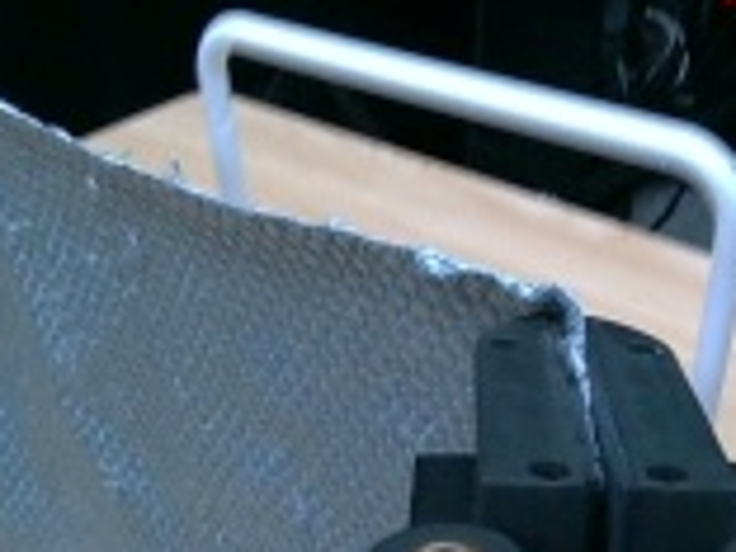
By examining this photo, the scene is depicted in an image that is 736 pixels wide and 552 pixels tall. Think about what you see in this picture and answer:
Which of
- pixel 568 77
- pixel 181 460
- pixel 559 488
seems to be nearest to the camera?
pixel 559 488

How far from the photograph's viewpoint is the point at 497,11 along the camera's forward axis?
1.492 m

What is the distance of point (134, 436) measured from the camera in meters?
0.180

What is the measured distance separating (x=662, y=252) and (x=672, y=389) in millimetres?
471

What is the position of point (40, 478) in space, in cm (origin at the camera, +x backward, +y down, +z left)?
(-19.8, 3.8, 6.1)

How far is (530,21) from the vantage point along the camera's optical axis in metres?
1.532

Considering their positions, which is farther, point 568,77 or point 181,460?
point 568,77

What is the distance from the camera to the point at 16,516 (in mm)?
204

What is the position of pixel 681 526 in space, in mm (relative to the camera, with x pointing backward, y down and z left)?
(-73, 18, -23)

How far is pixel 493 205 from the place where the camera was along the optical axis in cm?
59.3

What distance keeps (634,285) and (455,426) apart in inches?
16.31

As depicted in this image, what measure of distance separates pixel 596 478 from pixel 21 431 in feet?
0.471

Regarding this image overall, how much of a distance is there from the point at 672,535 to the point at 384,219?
51.7 cm

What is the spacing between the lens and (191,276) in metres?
0.164

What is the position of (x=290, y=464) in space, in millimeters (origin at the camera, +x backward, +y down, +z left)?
(-145, 27, 11)

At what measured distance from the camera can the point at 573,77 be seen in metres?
1.629

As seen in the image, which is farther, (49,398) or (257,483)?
(49,398)

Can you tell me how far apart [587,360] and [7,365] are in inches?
5.08

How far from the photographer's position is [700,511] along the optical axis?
72 mm

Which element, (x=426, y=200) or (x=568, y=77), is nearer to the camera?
(x=426, y=200)

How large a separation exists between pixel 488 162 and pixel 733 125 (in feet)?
2.040

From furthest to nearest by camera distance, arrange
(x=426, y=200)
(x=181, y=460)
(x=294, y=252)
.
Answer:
(x=426, y=200)
(x=181, y=460)
(x=294, y=252)

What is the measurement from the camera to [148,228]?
169mm
